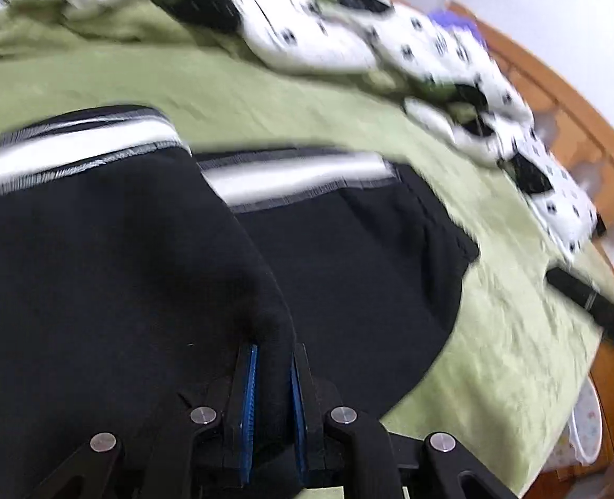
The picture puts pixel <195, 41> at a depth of 50 cm.
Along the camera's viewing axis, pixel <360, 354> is 22 cm out.
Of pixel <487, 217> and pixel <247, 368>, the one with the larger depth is pixel <487, 217>.
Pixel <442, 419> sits 23 cm from the camera.
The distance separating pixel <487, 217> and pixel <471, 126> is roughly 26 cm.
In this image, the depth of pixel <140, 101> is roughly 34 cm.
